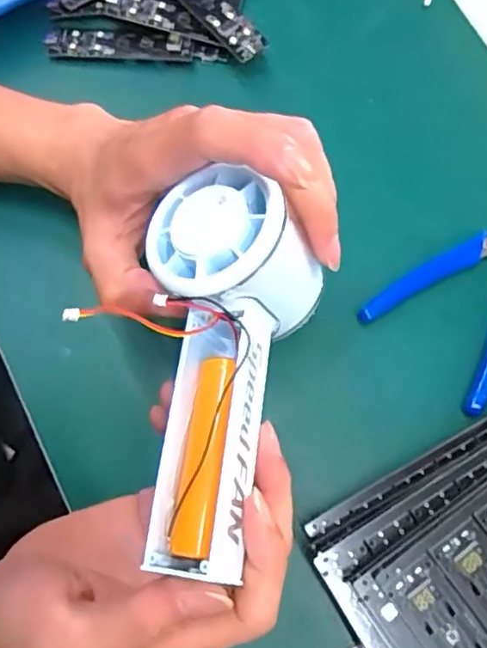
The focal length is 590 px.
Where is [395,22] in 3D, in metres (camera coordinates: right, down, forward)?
(0.096, -0.193, 0.382)

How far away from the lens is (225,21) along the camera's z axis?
36.2cm

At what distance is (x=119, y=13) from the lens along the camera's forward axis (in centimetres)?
36.5

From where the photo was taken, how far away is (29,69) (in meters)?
0.37

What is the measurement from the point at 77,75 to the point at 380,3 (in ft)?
0.66

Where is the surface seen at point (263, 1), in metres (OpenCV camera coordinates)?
(0.012, -0.211, 0.384)

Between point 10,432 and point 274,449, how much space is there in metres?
0.34

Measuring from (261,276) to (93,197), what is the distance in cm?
9.6

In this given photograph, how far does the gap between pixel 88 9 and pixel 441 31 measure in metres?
0.22

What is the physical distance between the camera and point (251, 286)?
0.706 feet

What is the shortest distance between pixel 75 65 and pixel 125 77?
0.03 meters

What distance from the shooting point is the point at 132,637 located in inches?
7.68

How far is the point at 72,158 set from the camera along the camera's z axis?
0.28 m

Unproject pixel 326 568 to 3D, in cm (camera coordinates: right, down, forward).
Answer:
(3.6, 10.9, 26.9)

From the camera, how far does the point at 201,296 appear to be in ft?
0.70

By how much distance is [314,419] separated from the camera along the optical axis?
334mm

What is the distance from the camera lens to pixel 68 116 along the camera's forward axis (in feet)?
0.97

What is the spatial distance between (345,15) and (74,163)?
0.21 m
